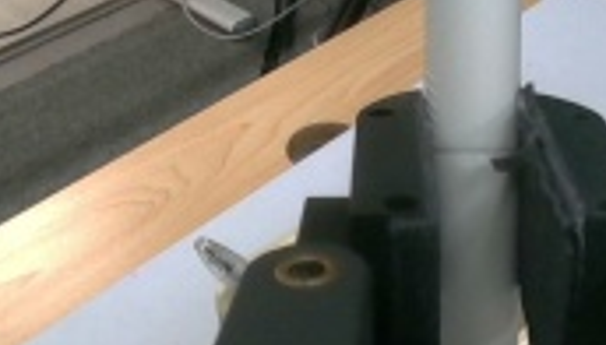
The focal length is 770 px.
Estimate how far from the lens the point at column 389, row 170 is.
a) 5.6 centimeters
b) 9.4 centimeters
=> b)
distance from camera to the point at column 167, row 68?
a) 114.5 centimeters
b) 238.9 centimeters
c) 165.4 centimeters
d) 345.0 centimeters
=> c)
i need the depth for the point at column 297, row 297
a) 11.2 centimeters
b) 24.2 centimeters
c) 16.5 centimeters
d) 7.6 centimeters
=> d)
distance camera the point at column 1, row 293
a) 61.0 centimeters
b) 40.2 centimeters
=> b)
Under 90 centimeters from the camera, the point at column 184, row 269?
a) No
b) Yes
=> b)
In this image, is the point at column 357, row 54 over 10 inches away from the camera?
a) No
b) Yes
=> b)
